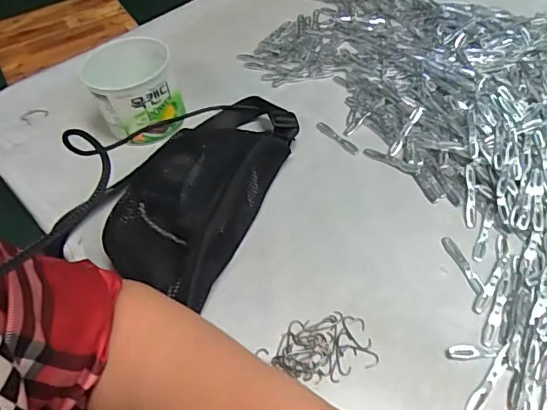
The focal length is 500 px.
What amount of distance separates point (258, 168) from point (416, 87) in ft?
0.79

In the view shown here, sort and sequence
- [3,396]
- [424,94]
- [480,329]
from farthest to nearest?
1. [424,94]
2. [480,329]
3. [3,396]

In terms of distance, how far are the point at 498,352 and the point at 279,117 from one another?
12.94 inches

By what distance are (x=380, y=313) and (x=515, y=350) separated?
0.11 m

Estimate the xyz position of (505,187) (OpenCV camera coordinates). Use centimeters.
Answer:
(23.7, -1.8, 48.3)

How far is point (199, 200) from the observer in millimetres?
469

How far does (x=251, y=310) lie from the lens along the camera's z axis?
0.46 metres

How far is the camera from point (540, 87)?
559mm

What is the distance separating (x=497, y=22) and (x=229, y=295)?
55.3cm

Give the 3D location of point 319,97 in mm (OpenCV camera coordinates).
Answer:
(62, -142, 642)

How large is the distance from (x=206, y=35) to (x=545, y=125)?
49.4 centimetres

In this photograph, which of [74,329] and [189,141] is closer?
[74,329]

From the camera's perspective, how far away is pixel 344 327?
435 millimetres

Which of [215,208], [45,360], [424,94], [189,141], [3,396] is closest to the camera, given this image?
[3,396]

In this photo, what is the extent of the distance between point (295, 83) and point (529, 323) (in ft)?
1.36

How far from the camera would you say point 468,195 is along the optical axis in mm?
498

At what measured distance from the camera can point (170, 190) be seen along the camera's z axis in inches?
18.72

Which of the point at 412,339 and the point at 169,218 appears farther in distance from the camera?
the point at 169,218

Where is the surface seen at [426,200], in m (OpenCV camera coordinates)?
(0.162, -0.006, 0.509)

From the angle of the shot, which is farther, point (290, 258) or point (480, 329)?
point (290, 258)

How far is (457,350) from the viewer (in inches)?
16.08

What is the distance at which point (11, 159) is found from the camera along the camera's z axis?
620 millimetres

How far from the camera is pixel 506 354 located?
397 mm
